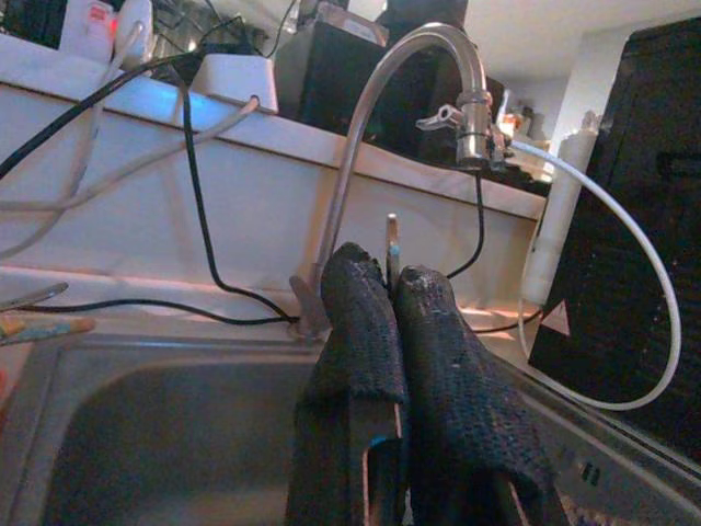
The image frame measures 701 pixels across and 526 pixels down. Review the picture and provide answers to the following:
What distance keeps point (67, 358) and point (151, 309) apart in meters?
0.11

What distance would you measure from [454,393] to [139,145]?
1.421 ft

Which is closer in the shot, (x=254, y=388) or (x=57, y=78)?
(x=57, y=78)

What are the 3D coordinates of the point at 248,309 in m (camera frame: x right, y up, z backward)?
(-0.122, -0.049, -0.507)

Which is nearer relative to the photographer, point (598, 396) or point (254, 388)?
point (254, 388)

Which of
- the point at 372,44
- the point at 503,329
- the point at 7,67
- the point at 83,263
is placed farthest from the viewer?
the point at 503,329

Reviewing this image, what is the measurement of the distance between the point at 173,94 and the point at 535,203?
0.54 meters

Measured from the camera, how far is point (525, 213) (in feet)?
2.26

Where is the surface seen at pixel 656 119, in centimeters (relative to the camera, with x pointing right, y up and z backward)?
(34.1, 16.6, -49.6)

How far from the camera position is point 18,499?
22.6 cm

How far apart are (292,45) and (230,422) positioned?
0.50 m

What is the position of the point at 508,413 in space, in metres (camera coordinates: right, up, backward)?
(0.021, -0.020, -0.061)

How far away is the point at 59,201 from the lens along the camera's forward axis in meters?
0.38

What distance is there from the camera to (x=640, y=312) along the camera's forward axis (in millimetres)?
481

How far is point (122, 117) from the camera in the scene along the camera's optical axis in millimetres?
401

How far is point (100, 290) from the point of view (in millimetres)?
438

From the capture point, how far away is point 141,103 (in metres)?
0.40

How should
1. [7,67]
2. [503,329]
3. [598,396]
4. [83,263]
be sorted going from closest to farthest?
[7,67], [83,263], [598,396], [503,329]

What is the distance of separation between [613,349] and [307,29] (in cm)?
55.0

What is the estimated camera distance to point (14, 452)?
0.25 m

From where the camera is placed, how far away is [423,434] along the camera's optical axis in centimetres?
6.2

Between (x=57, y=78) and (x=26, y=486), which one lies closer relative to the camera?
(x=26, y=486)
